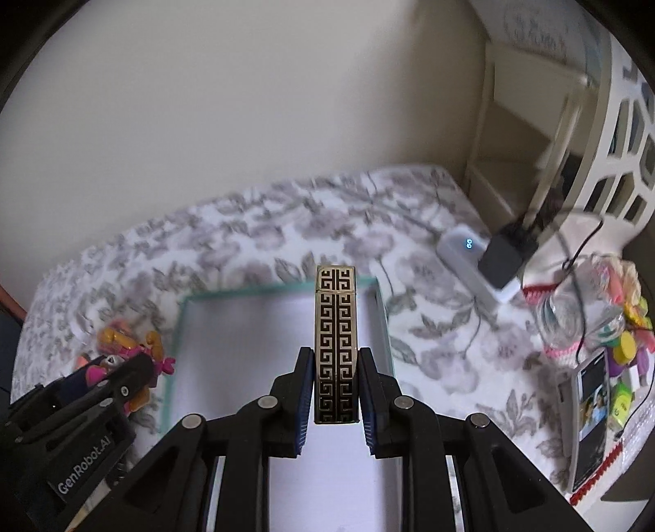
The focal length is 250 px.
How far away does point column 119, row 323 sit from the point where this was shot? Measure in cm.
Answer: 25.3
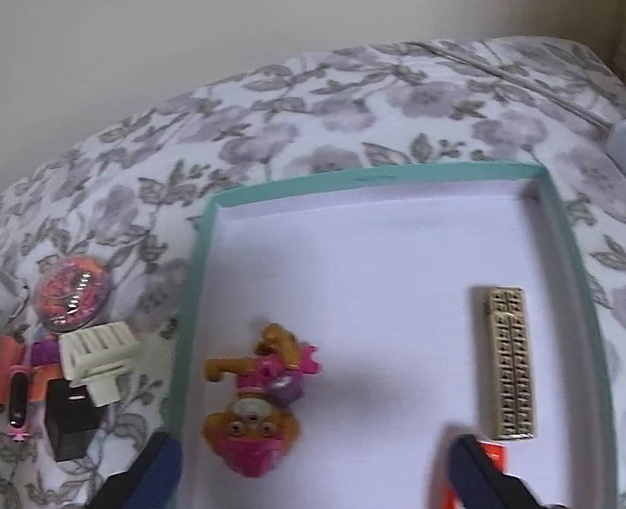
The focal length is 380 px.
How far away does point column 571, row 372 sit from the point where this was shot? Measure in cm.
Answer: 16.5
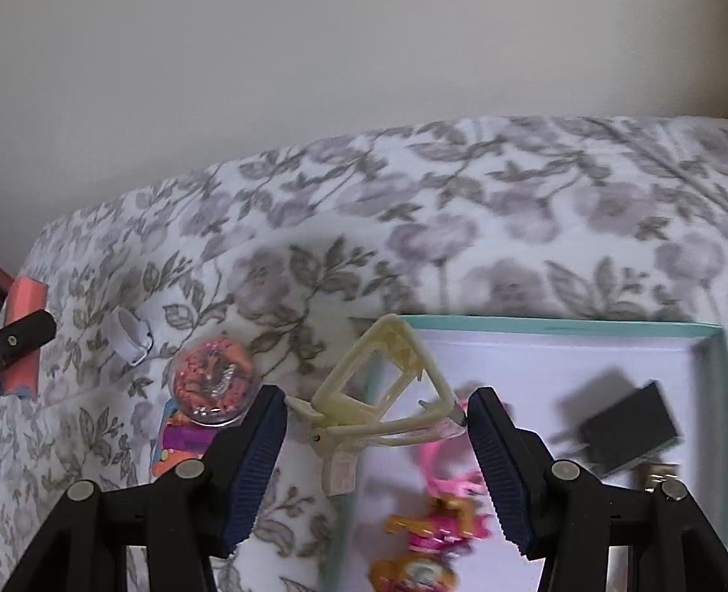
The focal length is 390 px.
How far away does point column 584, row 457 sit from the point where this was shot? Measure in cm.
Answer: 19.1
